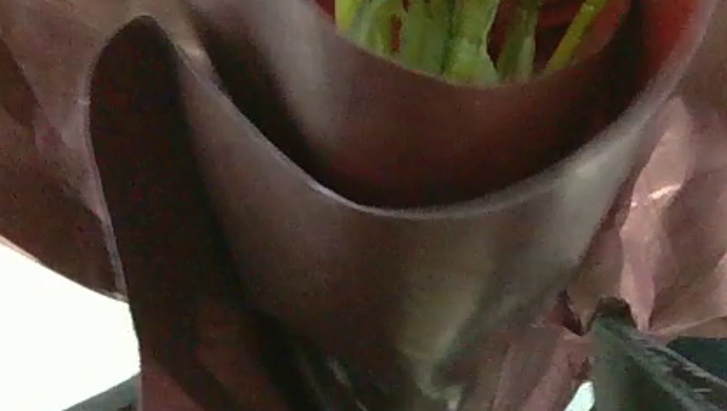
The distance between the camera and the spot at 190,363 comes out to 0.10 meters.
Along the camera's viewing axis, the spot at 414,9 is 0.10 meters out.
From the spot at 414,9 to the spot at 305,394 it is 0.06 meters.
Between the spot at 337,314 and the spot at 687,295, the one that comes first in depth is the spot at 337,314.
